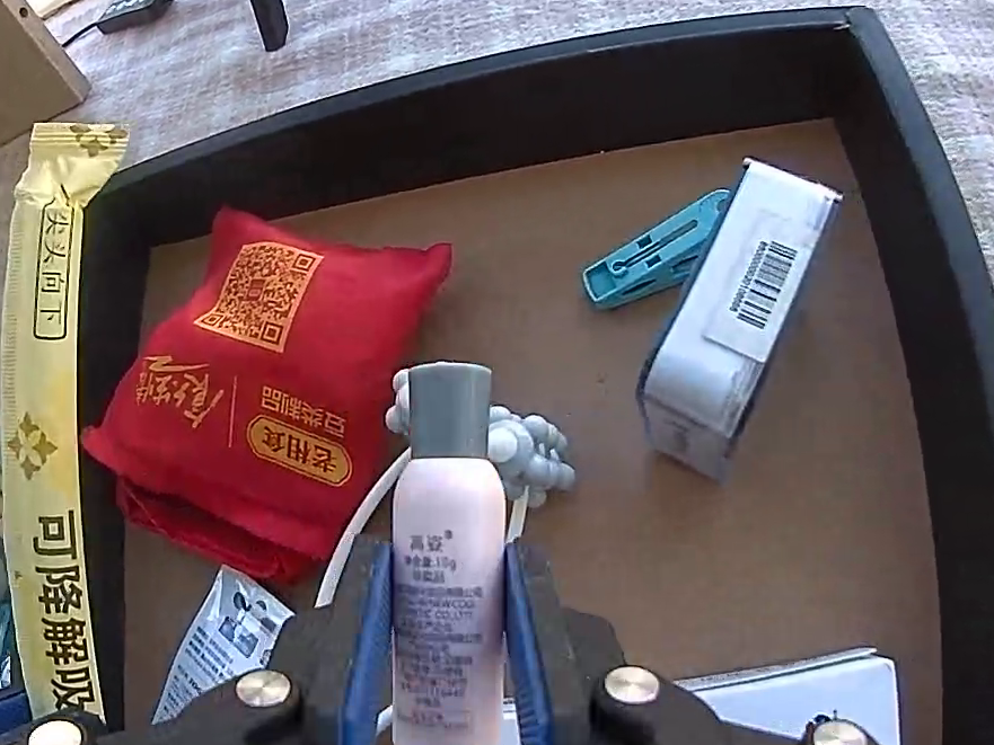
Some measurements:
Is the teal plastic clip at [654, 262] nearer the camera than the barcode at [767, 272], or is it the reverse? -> barcode
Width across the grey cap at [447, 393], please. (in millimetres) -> 14
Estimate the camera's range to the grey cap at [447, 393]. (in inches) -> 4.7
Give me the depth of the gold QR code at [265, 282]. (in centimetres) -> 20.9
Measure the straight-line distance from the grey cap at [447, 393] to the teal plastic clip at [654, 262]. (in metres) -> 0.110
